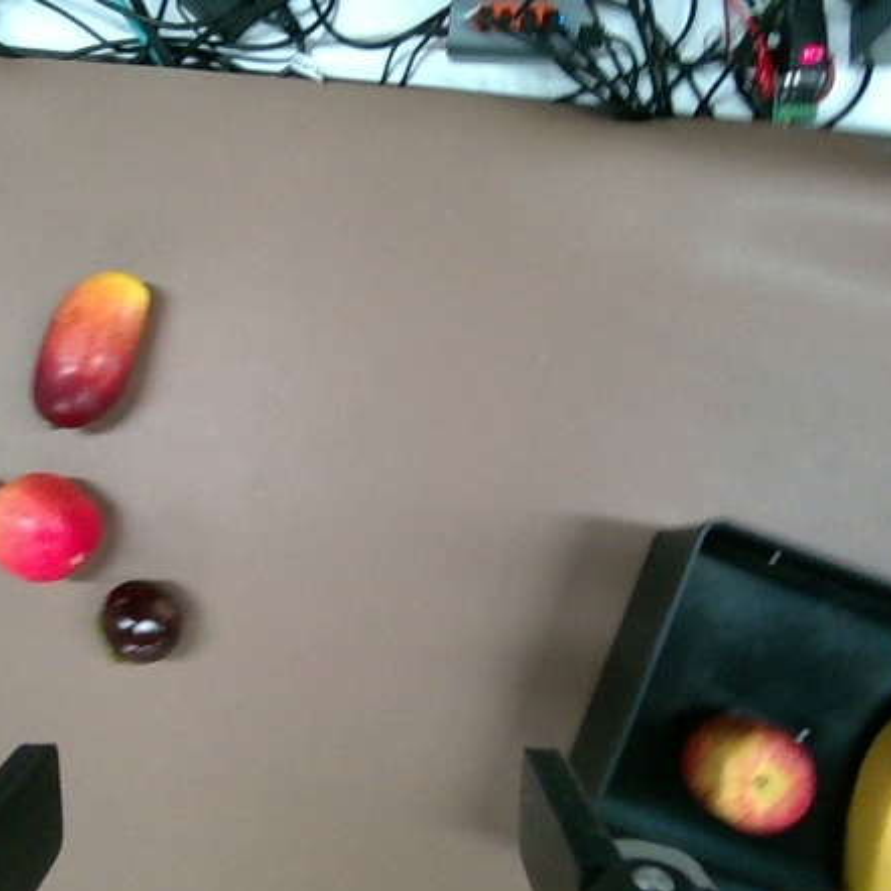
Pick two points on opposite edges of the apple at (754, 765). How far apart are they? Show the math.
Physical span: about 7.0 cm
Opposite edges: (720, 817), (779, 728)
Span in the image = sqrt((779 - 720)^2 + (817 - 728)^2) = 107 px
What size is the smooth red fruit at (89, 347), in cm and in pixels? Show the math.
Physical span: about 11.5 cm
Opposite edges: (63, 426), (114, 273)
Span in the image = sqrt((114 - 63)^2 + (426 - 273)^2) = 161 px
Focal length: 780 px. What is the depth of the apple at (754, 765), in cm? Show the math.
Depth = focal length * physical span / span in the image = 780 * 7.0 / 107 = 51.0 cm
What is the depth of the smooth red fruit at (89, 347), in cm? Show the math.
Depth = focal length * physical span / span in the image = 780 * 11.5 / 161 = 55.7 cm
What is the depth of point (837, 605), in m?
0.563
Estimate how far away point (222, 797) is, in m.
0.597
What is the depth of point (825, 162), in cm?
55.9
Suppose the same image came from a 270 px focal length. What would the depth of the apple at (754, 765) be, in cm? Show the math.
Depth = focal length * physical span / span in the image = 270 * 7.0 / 107 = 17.7 cm
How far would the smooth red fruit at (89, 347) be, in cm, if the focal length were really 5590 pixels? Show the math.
Depth = focal length * physical span / span in the image = 5590 * 11.5 / 161 = 399.3 cm
